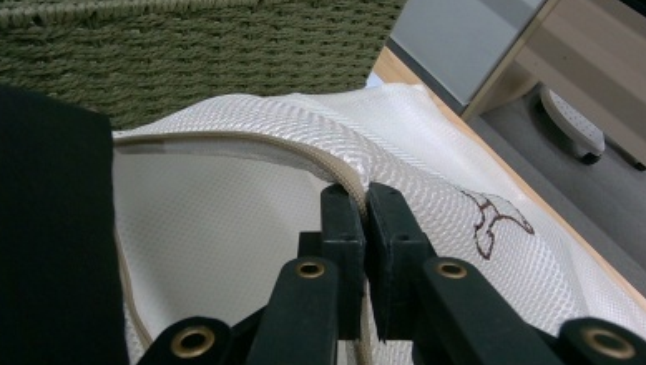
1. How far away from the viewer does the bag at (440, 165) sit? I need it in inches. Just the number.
14.5
